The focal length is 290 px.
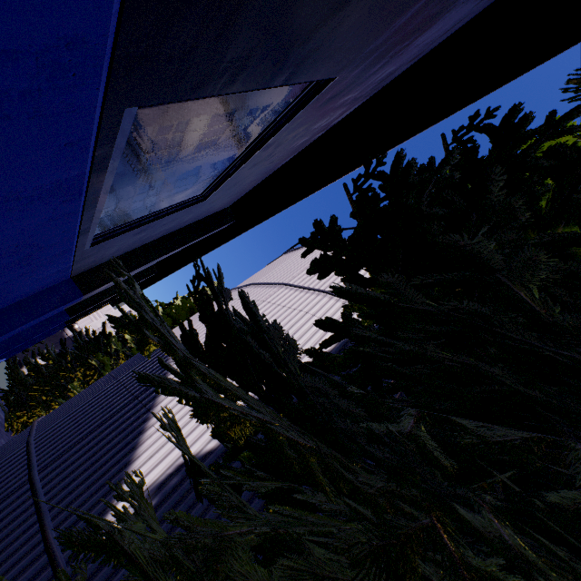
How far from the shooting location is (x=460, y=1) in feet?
10.6

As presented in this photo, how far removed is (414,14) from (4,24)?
3450 mm

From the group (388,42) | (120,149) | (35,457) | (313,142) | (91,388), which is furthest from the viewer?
(91,388)

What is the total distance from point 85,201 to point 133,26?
2.23 metres

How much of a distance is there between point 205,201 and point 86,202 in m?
3.79

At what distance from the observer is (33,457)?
16.8 ft

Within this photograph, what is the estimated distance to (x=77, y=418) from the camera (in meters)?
5.78

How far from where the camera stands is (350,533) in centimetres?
108

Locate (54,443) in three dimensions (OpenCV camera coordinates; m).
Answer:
(-4.29, 2.78, 5.29)

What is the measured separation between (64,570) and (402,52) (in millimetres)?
7402

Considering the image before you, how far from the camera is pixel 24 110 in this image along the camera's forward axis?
4.96 ft

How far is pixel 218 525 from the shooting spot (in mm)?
1708

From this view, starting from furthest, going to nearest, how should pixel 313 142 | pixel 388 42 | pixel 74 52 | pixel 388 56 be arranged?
1. pixel 313 142
2. pixel 388 56
3. pixel 388 42
4. pixel 74 52

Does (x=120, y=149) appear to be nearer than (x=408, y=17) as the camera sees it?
Yes

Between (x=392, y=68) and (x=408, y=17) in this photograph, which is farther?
(x=392, y=68)

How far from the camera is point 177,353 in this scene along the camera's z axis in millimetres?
1710

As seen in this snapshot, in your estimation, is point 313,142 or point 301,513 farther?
point 313,142

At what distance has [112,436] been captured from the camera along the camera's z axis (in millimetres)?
4961

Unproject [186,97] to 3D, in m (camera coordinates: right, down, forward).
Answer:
(-0.78, -1.45, 2.18)

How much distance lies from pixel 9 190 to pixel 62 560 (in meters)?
4.27

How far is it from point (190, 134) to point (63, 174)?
1364 millimetres

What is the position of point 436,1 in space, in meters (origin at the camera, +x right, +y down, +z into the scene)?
(1.45, -2.87, 2.89)

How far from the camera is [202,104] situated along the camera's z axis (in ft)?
8.86
